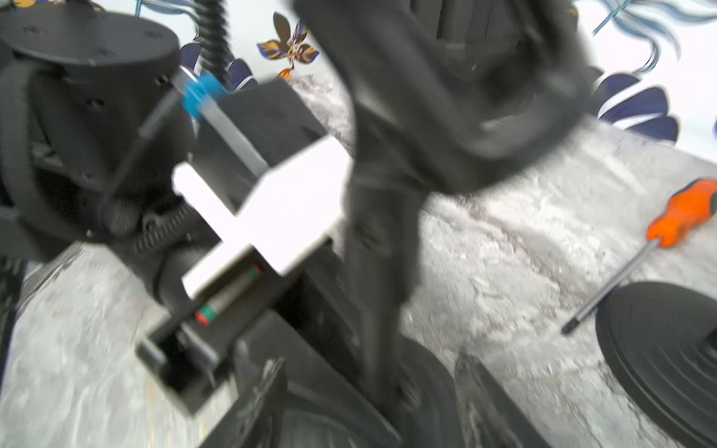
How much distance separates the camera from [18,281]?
0.879ft

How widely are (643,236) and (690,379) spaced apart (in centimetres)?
15.3

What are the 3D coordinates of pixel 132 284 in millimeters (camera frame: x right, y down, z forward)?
(-183, 45, 261)

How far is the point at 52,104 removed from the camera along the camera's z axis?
0.419ft

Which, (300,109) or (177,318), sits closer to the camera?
(300,109)

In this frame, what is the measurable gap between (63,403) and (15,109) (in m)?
0.17

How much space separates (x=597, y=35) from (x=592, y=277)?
16.46 inches

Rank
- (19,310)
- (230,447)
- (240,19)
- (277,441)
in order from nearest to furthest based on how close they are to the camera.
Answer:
(230,447), (277,441), (19,310), (240,19)

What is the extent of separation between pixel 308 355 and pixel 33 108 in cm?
14.9

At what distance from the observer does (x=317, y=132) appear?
10.0cm

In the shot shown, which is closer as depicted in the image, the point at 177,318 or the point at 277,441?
the point at 277,441

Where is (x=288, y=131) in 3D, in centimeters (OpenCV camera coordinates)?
(-2.2, -2.7, 9.4)

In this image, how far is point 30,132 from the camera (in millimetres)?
137

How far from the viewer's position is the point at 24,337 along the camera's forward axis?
0.23m

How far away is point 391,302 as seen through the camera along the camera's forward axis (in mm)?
91

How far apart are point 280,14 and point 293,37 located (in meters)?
0.05

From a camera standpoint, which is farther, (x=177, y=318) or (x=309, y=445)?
(x=309, y=445)

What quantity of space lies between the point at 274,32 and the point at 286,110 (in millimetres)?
635

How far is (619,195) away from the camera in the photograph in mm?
329

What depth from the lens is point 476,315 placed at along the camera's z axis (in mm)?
231

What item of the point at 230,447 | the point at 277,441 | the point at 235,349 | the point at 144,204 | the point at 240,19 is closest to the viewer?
the point at 230,447

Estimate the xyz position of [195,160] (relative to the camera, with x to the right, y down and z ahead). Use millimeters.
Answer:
(-50, -19, 97)

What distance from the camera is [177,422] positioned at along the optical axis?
0.19m
